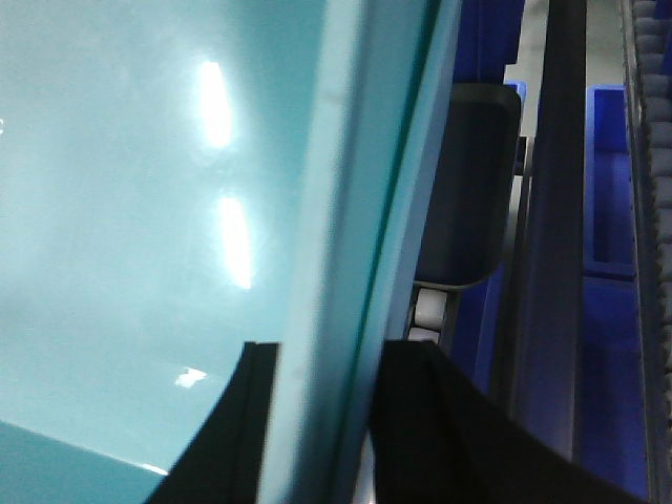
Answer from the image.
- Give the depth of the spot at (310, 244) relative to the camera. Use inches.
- 2.9in
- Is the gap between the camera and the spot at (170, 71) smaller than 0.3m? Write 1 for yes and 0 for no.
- 1
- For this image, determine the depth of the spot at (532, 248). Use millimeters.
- 378mm
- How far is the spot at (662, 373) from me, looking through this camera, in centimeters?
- 37.6cm
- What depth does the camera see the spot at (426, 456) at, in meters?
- 0.076m
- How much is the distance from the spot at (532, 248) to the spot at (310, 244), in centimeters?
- 33.9cm
